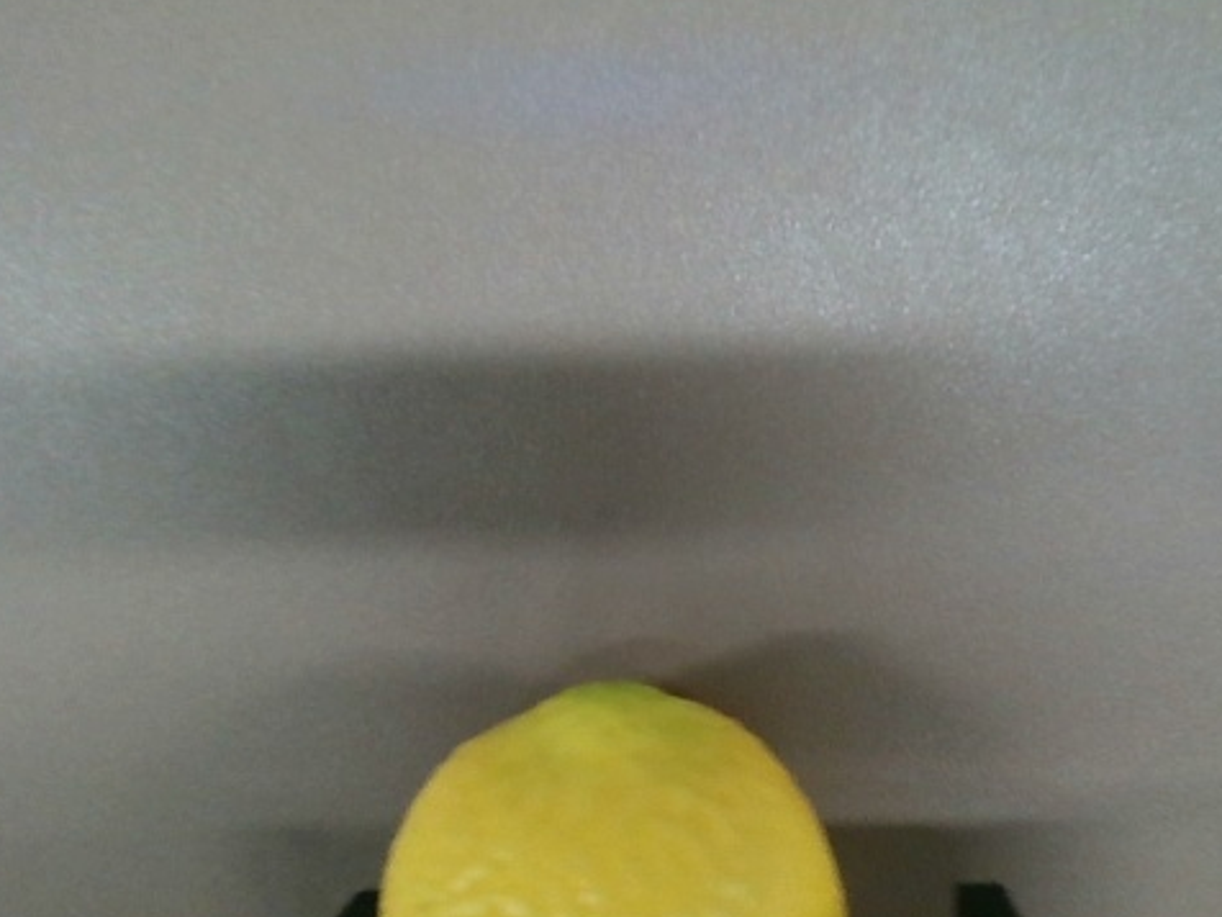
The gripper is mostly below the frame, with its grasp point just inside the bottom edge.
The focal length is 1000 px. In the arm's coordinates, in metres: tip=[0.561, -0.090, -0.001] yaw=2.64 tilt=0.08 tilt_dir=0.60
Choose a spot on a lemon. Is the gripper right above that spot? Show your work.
Lemon: pixel (617, 915)
Where the gripper would land: (685, 907)
Offset right in the image ~ -0.004 m
Offset up in the image ~ 0.026 m
Image right, in the arm's axes = (cos(yaw), sin(yaw)) = (cos(2.64), sin(2.64)) = (-0.877, 0.481)
Image up, in the arm's axes = (-sin(yaw), cos(yaw)) = (-0.481, -0.877)
Move = offset right * image right + offset up * image up = -0.004 * (-0.877, 0.481) + 0.026 * (-0.481, -0.877) = (-0.009, -0.025) m
Goal = tip + move = (0.561, -0.090) + (-0.009, -0.025) = (0.552, -0.115) m
Distance to move = sqrt((-0.009)**2 + (-0.025)**2) = 0.027 m
Lined up (within 0.02 m)? 0.027 >= 0.02, so no
